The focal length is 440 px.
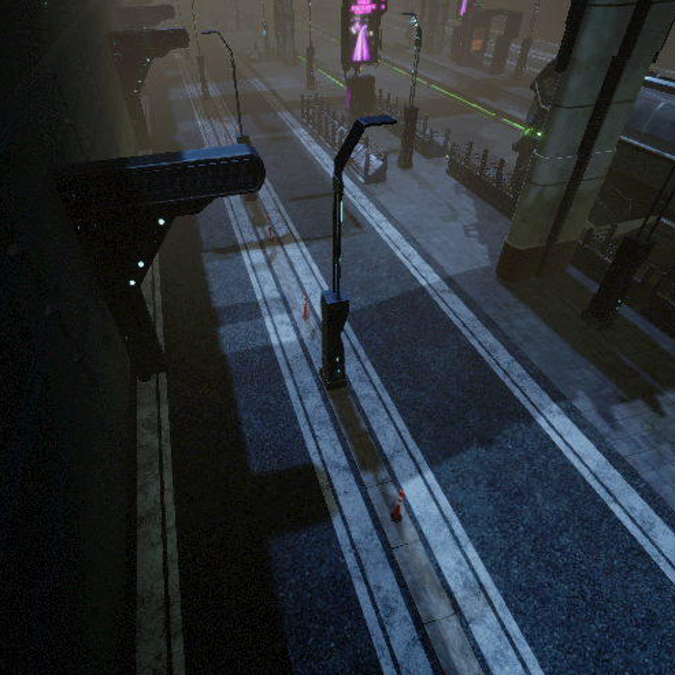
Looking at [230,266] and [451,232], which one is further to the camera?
[451,232]

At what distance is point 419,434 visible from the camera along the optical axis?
9467mm

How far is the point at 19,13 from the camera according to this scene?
8.58m

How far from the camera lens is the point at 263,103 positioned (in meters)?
30.7

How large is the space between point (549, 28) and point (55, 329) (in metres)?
56.6

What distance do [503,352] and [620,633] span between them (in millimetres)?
6433

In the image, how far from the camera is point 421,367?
11094mm

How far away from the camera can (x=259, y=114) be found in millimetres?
28676

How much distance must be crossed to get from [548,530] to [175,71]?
44373 mm

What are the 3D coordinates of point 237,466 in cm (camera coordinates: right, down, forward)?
(-207, 266, 872)

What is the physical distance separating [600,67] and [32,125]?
11551 millimetres

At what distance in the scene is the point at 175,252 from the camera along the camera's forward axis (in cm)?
1538

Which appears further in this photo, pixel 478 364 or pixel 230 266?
pixel 230 266

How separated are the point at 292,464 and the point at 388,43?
51.9m

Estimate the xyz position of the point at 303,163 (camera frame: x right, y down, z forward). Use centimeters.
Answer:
(-173, -836, 2201)

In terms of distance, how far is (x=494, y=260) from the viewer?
15.1 m

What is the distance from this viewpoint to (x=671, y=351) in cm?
1173

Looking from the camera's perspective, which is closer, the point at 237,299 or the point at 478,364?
the point at 478,364

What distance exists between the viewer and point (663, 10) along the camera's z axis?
1028 cm

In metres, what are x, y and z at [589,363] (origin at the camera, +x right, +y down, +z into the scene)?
(6.24, 0.69, 11.32)

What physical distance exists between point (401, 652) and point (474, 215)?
15.3 metres

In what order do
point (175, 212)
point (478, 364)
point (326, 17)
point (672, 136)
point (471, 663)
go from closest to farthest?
point (471, 663)
point (175, 212)
point (478, 364)
point (672, 136)
point (326, 17)

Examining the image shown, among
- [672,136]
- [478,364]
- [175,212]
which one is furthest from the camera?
[672,136]
